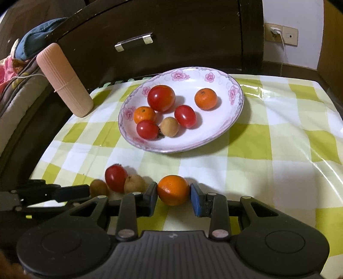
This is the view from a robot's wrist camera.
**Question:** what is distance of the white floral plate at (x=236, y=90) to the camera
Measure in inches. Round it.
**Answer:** 8

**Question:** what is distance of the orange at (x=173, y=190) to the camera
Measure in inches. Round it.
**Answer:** 5

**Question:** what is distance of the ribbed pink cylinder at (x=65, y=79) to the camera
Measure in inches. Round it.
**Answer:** 10

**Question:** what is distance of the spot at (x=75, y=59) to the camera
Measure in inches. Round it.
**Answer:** 13

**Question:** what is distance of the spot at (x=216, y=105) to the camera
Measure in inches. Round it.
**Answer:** 9

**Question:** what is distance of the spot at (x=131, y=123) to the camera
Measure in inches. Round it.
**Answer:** 9

